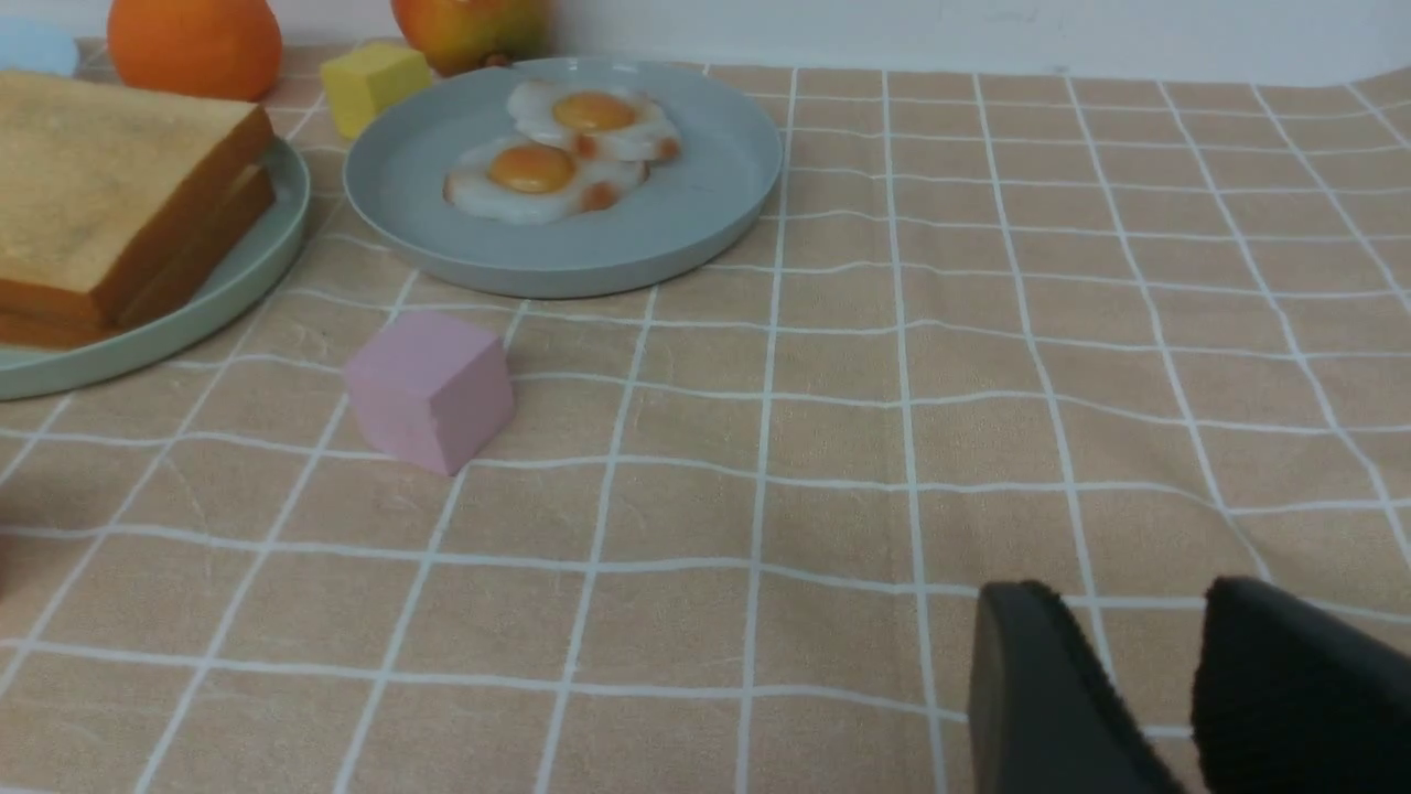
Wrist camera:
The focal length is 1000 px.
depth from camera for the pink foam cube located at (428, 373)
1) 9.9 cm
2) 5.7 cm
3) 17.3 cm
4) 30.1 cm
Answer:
4) 30.1 cm
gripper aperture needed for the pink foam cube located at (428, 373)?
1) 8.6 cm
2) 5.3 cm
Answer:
2) 5.3 cm
